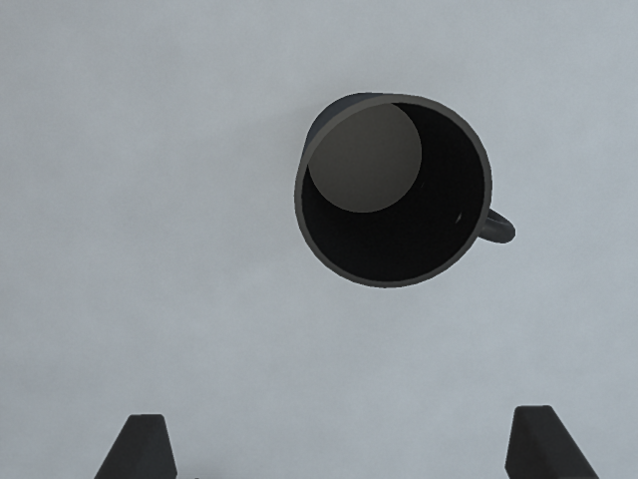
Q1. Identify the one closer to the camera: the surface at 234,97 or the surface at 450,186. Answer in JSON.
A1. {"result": "surface at 450,186"}

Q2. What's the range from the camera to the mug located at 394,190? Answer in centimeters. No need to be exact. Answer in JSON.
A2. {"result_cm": 28}

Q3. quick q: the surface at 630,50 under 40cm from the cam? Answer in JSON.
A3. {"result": true}

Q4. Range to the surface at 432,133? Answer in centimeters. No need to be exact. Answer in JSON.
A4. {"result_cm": 23}

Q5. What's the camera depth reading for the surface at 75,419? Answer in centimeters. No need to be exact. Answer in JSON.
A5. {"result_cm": 35}

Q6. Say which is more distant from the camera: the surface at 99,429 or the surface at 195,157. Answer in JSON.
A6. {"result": "surface at 99,429"}

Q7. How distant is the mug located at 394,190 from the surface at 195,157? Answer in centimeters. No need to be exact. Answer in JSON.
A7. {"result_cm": 13}

